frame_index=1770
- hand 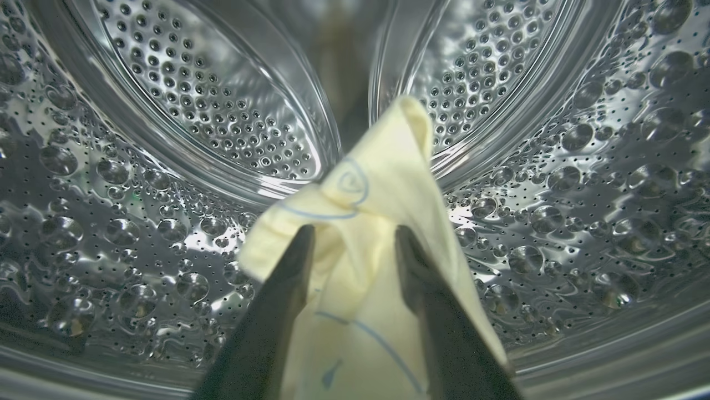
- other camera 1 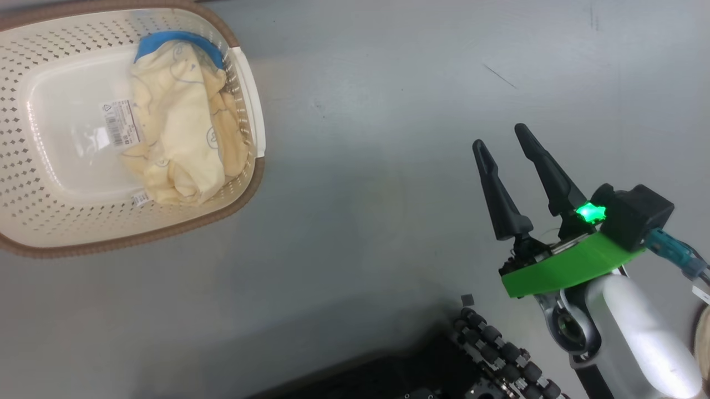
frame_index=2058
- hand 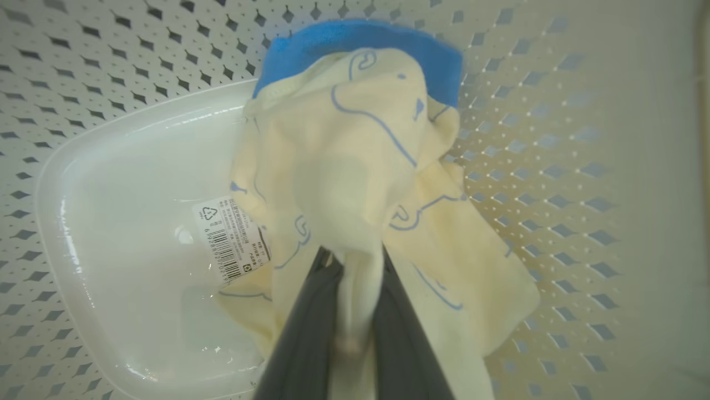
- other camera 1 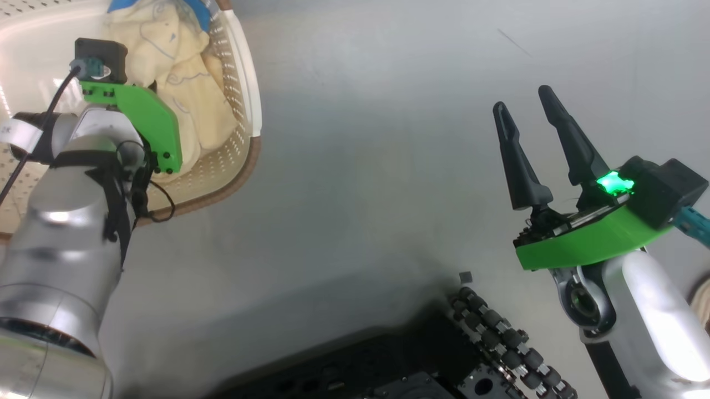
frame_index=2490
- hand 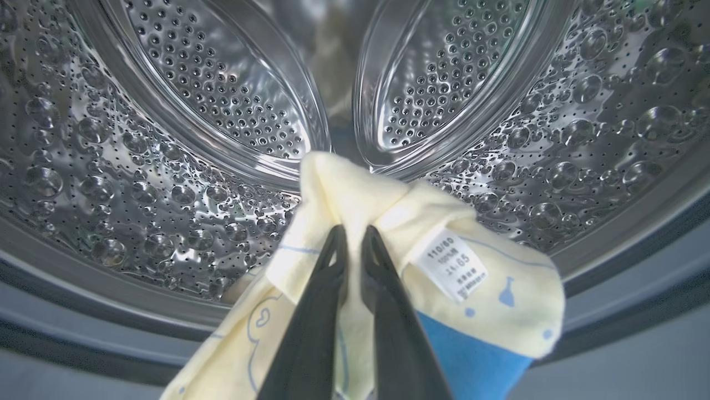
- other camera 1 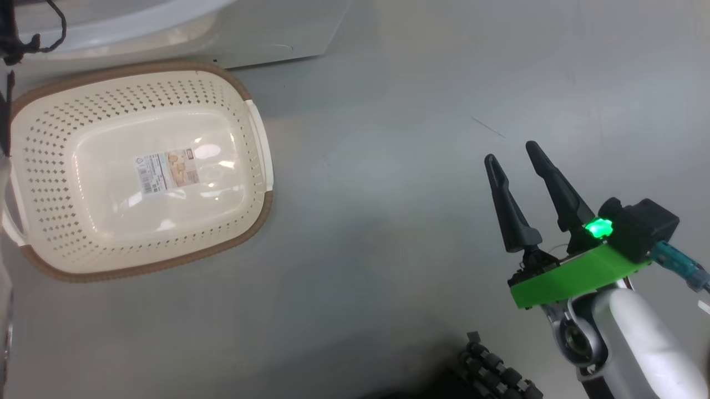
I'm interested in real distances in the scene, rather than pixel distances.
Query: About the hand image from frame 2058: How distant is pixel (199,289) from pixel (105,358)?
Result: around 7.4 centimeters
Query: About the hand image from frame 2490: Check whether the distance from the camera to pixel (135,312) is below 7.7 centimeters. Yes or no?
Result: no
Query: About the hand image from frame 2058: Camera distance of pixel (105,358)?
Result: around 16.3 centimeters
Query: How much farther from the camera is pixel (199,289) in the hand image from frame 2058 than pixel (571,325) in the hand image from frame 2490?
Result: 4.3 centimeters
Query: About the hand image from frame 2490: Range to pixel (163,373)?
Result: around 13.6 centimeters
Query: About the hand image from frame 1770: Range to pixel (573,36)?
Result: around 24.5 centimeters
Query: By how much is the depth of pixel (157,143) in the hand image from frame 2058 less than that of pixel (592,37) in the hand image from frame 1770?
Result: 7.8 centimeters
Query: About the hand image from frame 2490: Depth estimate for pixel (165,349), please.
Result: around 14.4 centimeters
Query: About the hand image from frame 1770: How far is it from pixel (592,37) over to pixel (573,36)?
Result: around 1.5 centimeters
